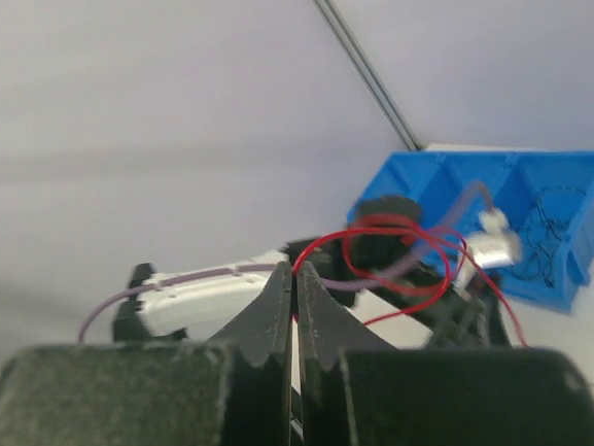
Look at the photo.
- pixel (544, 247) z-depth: 26.4in
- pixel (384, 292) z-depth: 17.4in
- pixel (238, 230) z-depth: 36.8in
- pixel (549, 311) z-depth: 23.9in
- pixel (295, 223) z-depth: 39.7in
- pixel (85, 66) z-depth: 28.6in
